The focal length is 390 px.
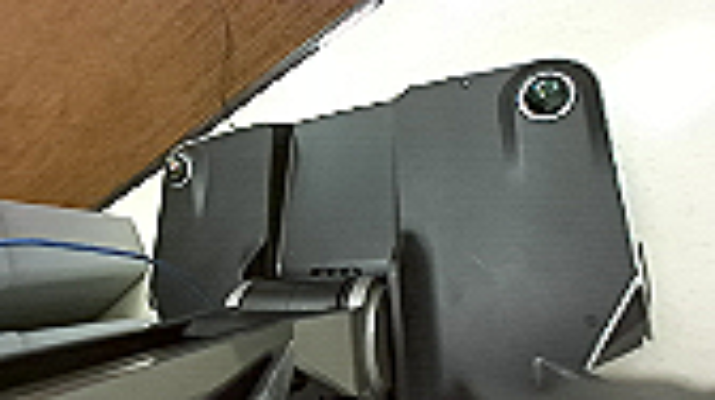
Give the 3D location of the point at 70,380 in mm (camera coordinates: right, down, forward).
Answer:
(-114, 72, 153)

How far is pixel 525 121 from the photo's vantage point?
1.452ft

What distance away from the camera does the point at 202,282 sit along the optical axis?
22.08 inches

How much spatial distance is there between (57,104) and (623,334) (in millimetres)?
1442

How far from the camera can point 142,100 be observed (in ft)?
3.372

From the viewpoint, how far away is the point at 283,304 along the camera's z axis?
0.370m

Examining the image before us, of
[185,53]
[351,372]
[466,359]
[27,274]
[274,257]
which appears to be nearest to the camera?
[351,372]

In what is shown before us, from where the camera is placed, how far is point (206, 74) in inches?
37.79

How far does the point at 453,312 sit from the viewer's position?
1.394 feet

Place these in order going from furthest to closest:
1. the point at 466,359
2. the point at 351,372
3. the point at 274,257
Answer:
the point at 274,257
the point at 466,359
the point at 351,372

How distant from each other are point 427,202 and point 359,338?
18.6 cm

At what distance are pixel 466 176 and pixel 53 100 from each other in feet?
4.200

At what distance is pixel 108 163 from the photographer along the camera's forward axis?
1.048 meters

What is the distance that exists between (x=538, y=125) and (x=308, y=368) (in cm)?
35.5

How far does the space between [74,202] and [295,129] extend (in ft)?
2.815

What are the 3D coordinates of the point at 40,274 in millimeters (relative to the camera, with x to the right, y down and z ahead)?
(-655, 155, 796)

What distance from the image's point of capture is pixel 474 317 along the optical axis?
16.53 inches

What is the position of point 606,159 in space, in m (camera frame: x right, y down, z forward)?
(0.266, -0.043, 0.410)

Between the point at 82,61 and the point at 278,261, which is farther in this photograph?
the point at 82,61

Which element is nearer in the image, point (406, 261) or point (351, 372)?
point (351, 372)

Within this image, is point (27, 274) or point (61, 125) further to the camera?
point (61, 125)

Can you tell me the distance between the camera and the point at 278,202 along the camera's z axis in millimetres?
558

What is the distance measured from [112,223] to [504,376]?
0.939 meters
